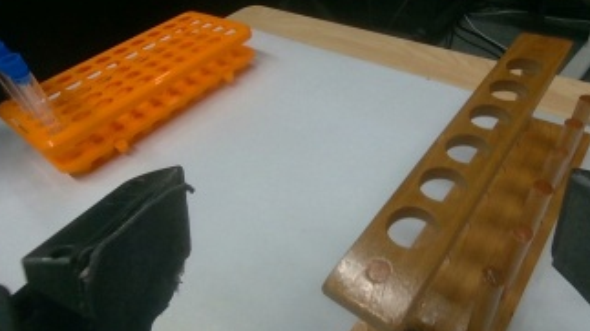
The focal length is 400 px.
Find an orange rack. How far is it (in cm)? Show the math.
Location: (125, 90)
Edge pixels: (31, 143), (248, 35)
Size in the image = sqrt((248 - 31)**2 + (143 - 35)**2) = 242 px
Physical size ~ 23.2 cm
Depth = focal length * physical size / size in the image = 400 * 23.2 / 242 = 38.3 cm
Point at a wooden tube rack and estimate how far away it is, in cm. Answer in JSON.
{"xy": [428, 277], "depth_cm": 15.8}
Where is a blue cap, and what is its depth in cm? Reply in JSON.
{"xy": [11, 66], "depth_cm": 29.6}
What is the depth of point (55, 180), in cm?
36.9
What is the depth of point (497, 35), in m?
1.718
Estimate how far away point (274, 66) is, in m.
0.471
